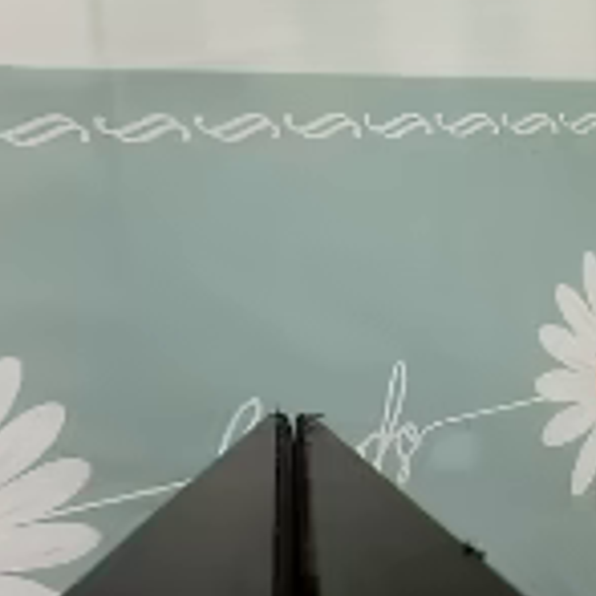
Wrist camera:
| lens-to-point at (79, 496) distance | 11 in |
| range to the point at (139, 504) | 12 in |
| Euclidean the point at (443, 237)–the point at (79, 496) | 7 in |
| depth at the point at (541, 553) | 16 in |
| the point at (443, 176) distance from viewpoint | 15 in |
